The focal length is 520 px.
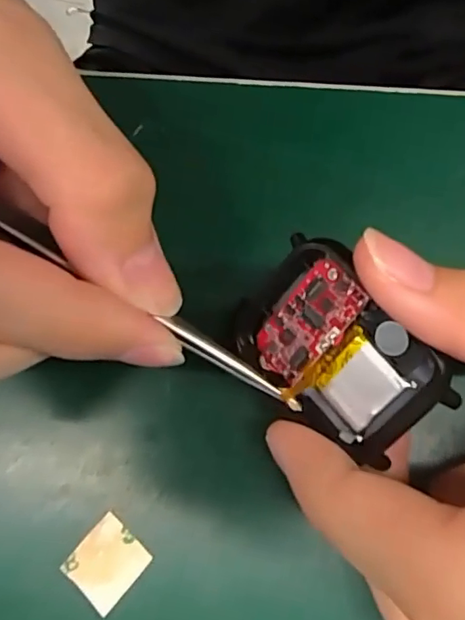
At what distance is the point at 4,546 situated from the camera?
0.239 metres

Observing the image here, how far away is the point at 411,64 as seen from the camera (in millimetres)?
302

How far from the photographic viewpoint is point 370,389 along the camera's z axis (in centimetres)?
11.4

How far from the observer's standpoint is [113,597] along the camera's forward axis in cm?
13.4

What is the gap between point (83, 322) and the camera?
107 millimetres

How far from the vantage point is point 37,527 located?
0.812ft

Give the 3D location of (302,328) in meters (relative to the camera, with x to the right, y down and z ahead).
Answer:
(0.017, 0.004, 0.120)

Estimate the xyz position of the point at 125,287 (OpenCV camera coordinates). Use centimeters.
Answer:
(-2.1, -0.6, 11.2)

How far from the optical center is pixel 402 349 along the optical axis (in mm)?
105

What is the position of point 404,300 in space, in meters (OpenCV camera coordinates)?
(0.033, -0.002, 0.096)

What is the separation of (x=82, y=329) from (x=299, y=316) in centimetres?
4.6

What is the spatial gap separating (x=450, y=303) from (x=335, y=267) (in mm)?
27

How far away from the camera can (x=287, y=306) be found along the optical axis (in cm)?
12.1

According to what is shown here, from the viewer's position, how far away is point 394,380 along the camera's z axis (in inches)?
4.30
